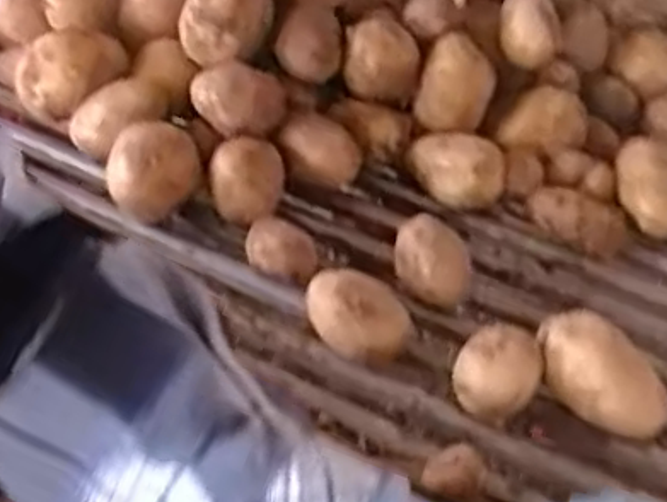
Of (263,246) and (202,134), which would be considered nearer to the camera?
(263,246)

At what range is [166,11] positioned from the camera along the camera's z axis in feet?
2.509

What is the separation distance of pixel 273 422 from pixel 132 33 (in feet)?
1.607

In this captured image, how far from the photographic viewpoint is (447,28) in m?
0.738

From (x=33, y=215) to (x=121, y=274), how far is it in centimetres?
4.2

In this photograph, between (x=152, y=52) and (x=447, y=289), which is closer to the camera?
(x=447, y=289)

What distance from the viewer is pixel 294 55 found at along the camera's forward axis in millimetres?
705

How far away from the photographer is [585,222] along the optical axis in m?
0.687

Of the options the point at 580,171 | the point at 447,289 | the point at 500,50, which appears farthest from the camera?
the point at 500,50

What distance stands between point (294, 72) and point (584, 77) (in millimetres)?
244

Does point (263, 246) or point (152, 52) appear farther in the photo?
point (152, 52)

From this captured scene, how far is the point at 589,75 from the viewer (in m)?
0.789

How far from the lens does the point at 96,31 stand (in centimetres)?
75.0

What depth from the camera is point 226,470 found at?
348 mm

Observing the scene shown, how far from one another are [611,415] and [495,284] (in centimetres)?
14.6

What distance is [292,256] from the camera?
62.9cm

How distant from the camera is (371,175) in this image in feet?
2.428

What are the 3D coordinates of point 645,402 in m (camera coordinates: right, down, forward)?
(0.176, 0.085, 0.563)

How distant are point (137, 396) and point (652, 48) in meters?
0.591

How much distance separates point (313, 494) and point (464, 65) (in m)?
0.455

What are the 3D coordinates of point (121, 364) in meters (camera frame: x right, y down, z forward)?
(-0.074, 0.039, 0.354)

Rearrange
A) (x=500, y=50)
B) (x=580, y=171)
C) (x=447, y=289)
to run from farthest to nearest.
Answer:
(x=500, y=50) → (x=580, y=171) → (x=447, y=289)

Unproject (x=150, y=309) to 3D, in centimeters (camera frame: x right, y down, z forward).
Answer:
(-6.6, 2.1, 36.8)
